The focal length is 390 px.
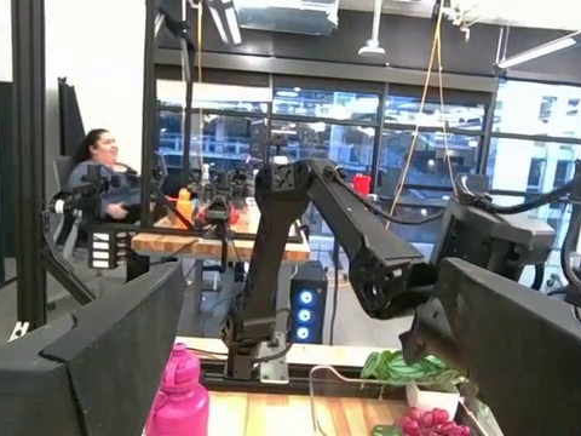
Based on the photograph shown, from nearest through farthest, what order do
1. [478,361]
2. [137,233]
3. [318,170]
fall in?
[478,361] < [318,170] < [137,233]

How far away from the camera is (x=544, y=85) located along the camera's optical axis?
175.46 inches

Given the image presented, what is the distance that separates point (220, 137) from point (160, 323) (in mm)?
4420

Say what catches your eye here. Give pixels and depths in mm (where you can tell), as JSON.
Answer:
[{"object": "seated person", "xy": [105, 151]}, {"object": "magenta bottle", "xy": [179, 388], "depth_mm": 428}]

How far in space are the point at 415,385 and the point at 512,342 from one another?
617 mm

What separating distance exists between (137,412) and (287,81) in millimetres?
4543

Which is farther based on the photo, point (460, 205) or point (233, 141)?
point (233, 141)

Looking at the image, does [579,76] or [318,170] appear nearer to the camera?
[318,170]

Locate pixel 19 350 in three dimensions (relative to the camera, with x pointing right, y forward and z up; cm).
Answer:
(-4.2, 6.0, -2.1)

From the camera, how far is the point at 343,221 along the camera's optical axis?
41.7 cm

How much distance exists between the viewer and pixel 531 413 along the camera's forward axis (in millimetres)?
76

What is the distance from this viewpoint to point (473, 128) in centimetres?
450.0

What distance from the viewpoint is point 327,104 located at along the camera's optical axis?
4401mm

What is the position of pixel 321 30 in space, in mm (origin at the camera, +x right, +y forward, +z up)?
(330, 4201, 2008)

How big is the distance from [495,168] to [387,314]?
16.050ft

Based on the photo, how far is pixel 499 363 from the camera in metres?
0.084

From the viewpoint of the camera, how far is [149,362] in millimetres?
84

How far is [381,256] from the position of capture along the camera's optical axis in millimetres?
359
